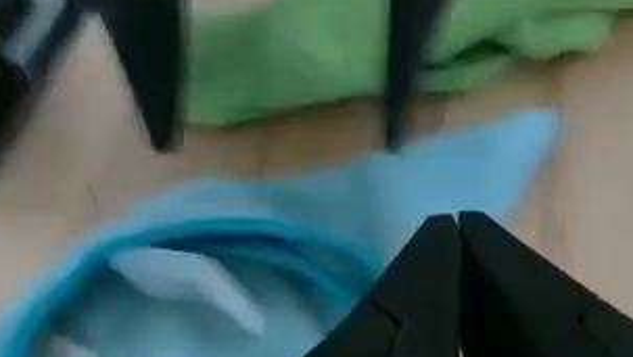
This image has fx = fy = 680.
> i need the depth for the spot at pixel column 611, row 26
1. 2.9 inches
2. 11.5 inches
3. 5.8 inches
2. 11.5 inches
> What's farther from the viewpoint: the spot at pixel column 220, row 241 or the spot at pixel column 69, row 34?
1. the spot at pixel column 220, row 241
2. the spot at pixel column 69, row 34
2. the spot at pixel column 69, row 34
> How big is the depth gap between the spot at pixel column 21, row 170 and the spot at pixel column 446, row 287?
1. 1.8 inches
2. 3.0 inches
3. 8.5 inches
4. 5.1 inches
3. 8.5 inches
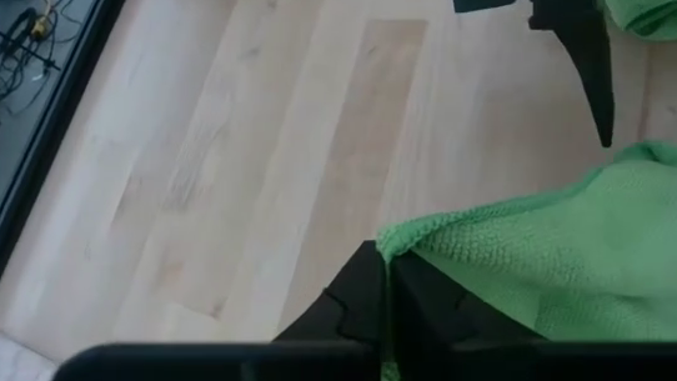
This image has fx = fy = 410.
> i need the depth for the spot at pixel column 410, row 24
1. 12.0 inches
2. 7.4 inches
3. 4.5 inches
1. 12.0 inches
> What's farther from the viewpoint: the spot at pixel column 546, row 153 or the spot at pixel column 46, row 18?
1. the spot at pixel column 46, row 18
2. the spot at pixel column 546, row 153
1. the spot at pixel column 46, row 18
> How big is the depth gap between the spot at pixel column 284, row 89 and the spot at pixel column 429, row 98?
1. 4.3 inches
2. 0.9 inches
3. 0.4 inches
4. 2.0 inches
4. 2.0 inches
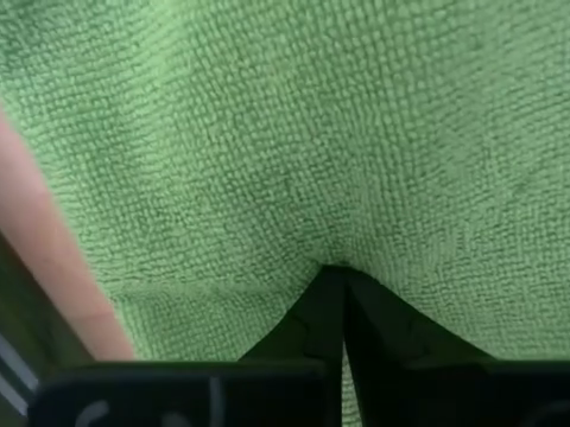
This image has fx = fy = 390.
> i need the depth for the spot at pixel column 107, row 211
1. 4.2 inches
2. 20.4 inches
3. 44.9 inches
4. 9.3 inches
1. 4.2 inches
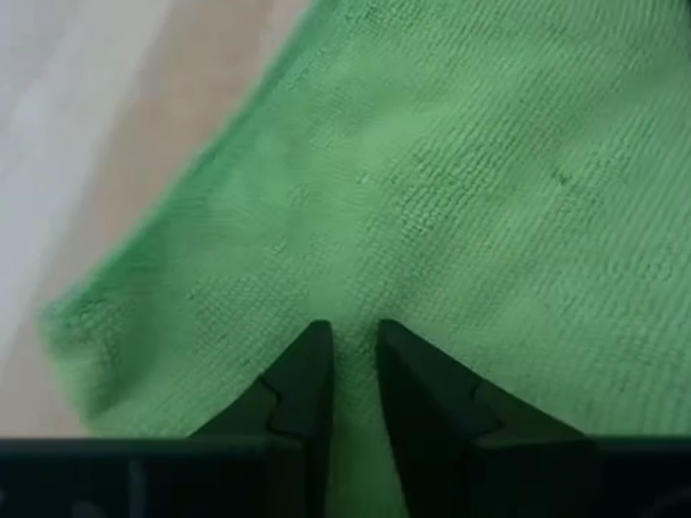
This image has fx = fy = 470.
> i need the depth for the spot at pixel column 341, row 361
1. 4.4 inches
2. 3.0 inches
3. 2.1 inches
1. 4.4 inches
